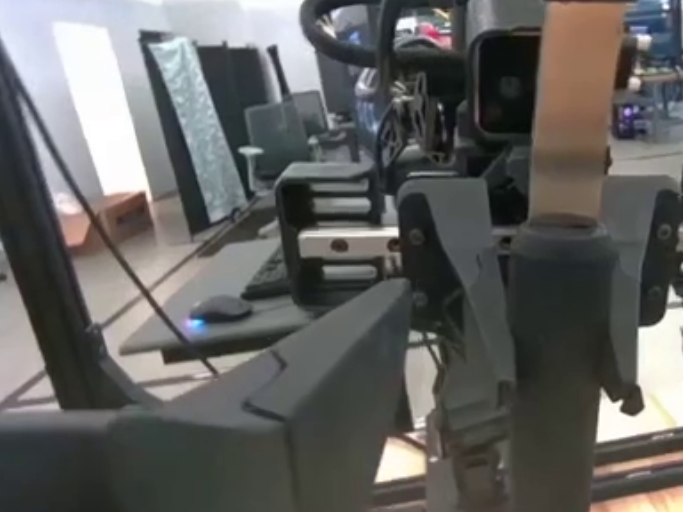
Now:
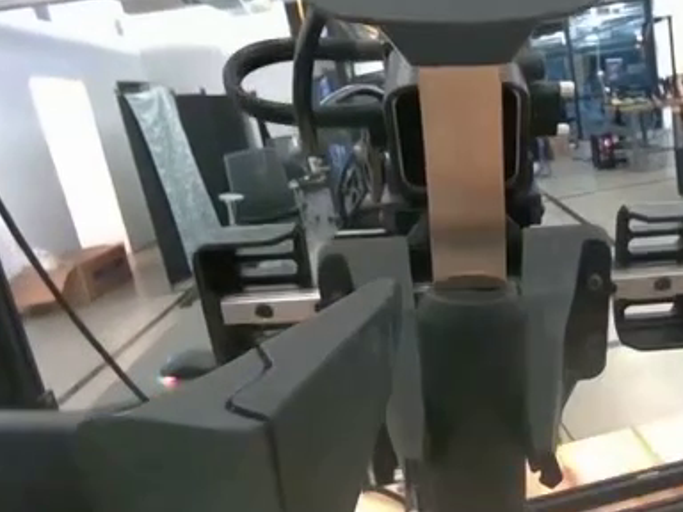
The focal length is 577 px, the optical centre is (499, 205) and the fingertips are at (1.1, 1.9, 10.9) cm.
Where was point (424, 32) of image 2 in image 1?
out of view
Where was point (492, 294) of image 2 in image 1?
[586, 231]
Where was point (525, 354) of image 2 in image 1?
[610, 292]
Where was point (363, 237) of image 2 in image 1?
[441, 177]
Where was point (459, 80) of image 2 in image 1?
[587, 17]
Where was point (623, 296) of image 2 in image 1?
out of view
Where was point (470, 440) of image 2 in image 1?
[549, 373]
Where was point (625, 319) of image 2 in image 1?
[681, 273]
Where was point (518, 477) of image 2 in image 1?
[592, 413]
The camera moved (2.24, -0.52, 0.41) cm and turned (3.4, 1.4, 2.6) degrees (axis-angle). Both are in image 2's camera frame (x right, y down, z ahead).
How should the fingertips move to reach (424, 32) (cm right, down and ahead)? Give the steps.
Same point in image 1: out of view, so can't triangulate
Depth by eye ~ 10.1 cm
Right of the camera = (x - centre x) * depth / focal length = (424 - 499) * 10.1 / 577 = -1.3 cm
Down from the camera = (y - centre y) * depth / focal length = (32 - 205) * 10.1 / 577 = -3.0 cm
From the fingertips = (right, down, depth) - fingertips = (-1.3, -3.0, 10.1) - (1.1, 1.9, 10.9) = (-2.4, -4.9, -0.8) cm
Between the fingers? no
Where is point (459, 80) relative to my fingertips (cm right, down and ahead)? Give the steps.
Same point in image 1: (587, 17)
Lens distortion: small
Without the rotation = (587, 17) rotated by (-3.4, -1.4, -2.6) degrees = (564, 51)
Disparity in x = 564 - 459 = 105 px
Pixels from centre = 564 - 499 = 65 px
Depth = (focal length * move right - pixels from centre * move ahead) / disparity = (577 * 2.24 - 65 * 0.41) / 105 = (1292.48 - 26.65) / 105 = 1265.83 / 105 = 12.1 cm
Right of the camera = (x - centre x) * depth / focal length = (459 - 499) * 12.1 / 577 = -0.8 cm
Down from the camera = (y - centre y) * depth / focal length = (80 - 205) * 12.1 / 577 = -2.6 cm
From the fingertips = (right, down, depth) - fingertips = (-0.8, -2.6, 12.1) - (1.1, 1.9, 10.9) = (-1.9, -4.5, 1.2) cm
Between the fingers? no
